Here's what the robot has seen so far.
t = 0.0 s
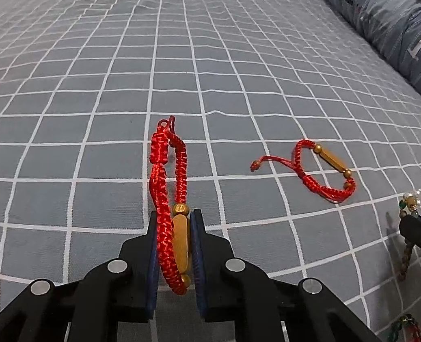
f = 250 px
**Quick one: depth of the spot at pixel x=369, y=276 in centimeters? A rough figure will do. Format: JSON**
{"value_cm": 16}

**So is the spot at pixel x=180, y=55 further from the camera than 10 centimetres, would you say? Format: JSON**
{"value": true}

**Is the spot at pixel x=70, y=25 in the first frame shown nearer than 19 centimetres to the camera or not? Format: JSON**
{"value": false}

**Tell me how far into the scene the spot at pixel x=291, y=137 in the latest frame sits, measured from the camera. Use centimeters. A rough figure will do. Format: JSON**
{"value_cm": 23}

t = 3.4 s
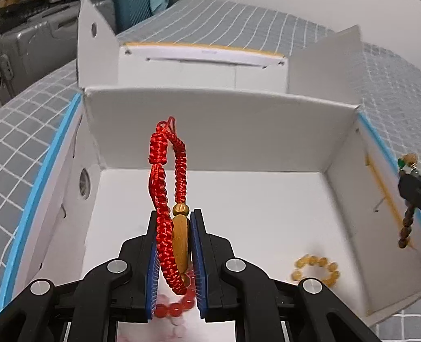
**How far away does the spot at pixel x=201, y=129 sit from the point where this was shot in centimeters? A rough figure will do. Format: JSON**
{"value_cm": 28}

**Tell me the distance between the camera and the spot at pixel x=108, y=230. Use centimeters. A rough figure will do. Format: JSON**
{"value_cm": 25}

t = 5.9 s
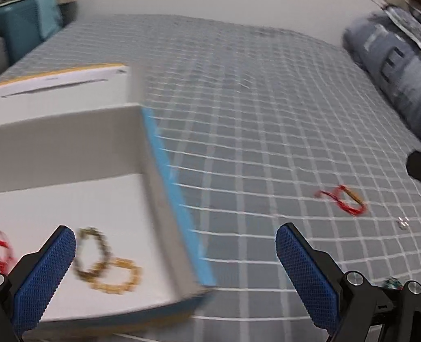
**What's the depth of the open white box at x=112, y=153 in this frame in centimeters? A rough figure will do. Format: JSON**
{"value_cm": 32}

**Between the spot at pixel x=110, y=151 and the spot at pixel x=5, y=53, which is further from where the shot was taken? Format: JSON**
{"value": "spot at pixel x=5, y=53"}

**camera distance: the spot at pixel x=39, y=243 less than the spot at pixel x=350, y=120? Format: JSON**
{"value": true}

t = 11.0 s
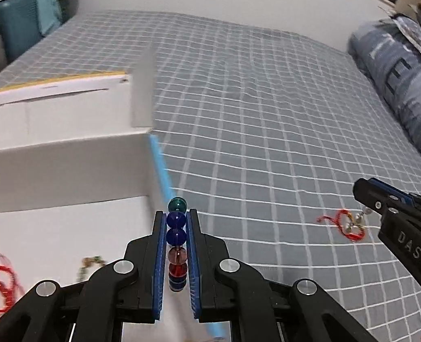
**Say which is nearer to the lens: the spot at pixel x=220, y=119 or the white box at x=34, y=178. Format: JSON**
{"value": "white box at x=34, y=178"}

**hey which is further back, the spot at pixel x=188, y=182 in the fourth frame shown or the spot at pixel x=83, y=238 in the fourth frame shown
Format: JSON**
{"value": "spot at pixel x=188, y=182 in the fourth frame shown"}

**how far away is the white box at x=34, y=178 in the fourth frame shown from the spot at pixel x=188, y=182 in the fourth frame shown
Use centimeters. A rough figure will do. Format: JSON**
{"value_cm": 23}

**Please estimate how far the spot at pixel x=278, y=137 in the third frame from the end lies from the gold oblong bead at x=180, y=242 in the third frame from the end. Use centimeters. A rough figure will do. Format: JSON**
{"value_cm": 23}

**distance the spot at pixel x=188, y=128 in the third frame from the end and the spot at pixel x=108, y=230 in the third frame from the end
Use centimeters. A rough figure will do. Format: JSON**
{"value_cm": 14}

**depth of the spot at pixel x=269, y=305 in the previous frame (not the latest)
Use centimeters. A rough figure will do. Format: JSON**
{"value_cm": 25}

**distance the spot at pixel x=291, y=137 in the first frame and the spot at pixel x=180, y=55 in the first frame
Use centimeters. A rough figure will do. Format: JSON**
{"value_cm": 18}

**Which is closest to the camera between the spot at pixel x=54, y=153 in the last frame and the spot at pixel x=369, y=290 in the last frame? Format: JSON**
{"value": "spot at pixel x=54, y=153 in the last frame"}

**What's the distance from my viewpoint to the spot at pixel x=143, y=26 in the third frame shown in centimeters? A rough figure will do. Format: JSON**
{"value_cm": 94}

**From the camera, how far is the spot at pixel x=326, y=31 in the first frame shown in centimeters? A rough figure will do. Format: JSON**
{"value_cm": 53}

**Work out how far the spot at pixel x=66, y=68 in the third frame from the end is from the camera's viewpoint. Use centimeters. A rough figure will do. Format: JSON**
{"value_cm": 51}

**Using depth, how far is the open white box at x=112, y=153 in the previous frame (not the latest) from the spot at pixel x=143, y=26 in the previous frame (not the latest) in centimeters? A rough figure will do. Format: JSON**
{"value_cm": 88}

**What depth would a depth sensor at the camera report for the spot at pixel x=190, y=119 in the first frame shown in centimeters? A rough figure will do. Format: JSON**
{"value_cm": 22}

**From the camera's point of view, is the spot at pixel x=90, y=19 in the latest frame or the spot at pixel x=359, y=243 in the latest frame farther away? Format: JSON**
{"value": "spot at pixel x=90, y=19 in the latest frame"}

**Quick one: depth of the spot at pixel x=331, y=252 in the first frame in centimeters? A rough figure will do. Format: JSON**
{"value_cm": 16}

